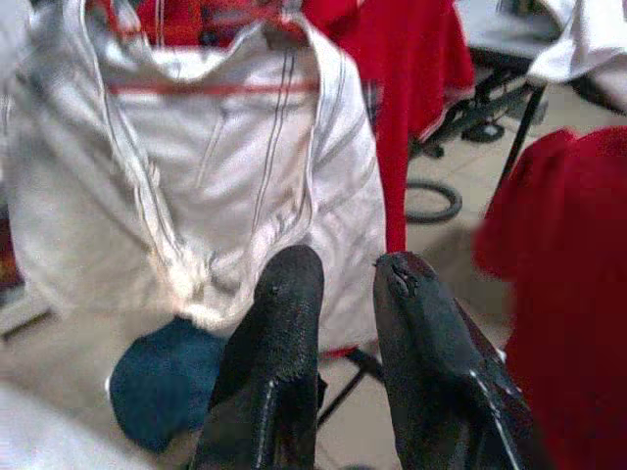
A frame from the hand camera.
what is distance of the surface at (76, 189) to the camera
A rough figure will do.

roughly 334 mm

Estimate the camera's range to the surface at (46, 158). A rough figure will do.

roughly 320 mm

I'd like the distance from the camera to the surface at (63, 130). A rough figure will do.

roughly 309 mm

Of the two, the surface at (217, 198) and the surface at (437, 418), which one is farther back?

the surface at (217, 198)

The surface at (105, 209) is further than the surface at (432, 427) by how much? A rough figure will do.

roughly 281 mm

Not the pixel distance, the real one: how far is the surface at (432, 427) from the surface at (76, 189)? A rough figure will do.

roughly 359 mm

